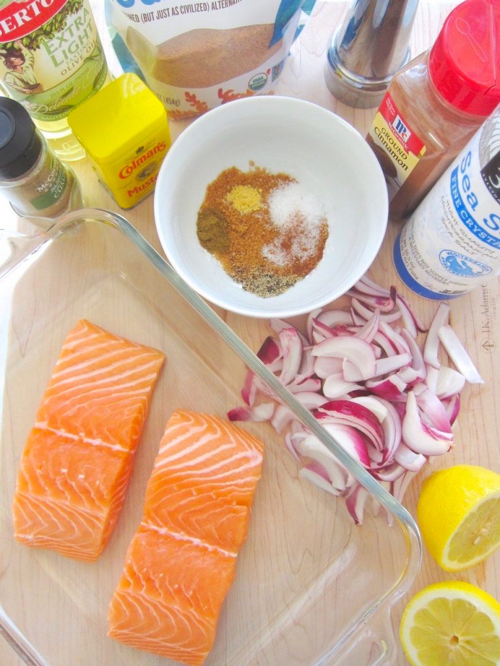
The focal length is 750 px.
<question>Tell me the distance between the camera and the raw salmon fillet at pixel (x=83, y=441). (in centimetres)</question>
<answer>45.6 cm.</answer>
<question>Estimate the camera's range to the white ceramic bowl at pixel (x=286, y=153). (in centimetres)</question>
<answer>47.0 cm.</answer>
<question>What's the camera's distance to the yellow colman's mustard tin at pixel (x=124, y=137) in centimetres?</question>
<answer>41.2 cm.</answer>
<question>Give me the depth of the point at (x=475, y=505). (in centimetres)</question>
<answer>41.0 cm.</answer>
